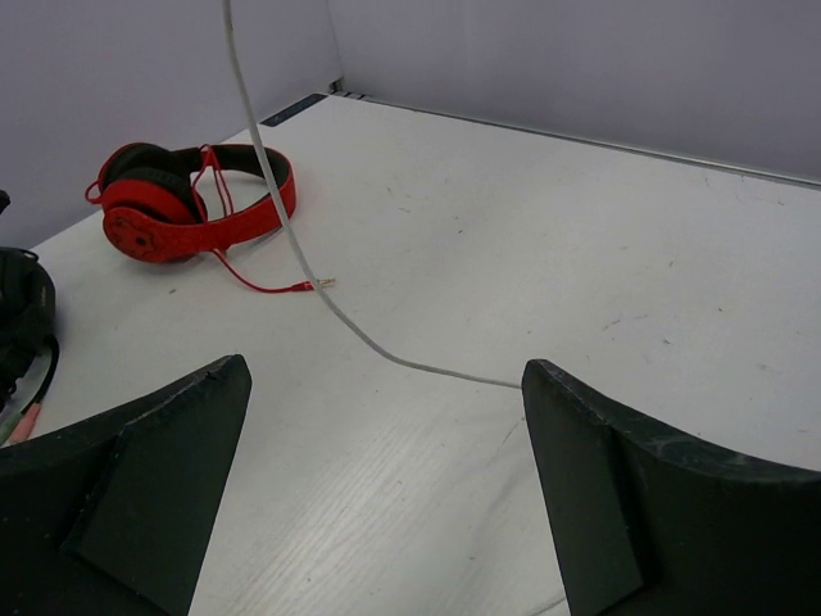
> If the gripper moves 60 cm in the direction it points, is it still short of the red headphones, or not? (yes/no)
no
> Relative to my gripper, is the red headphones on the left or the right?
left
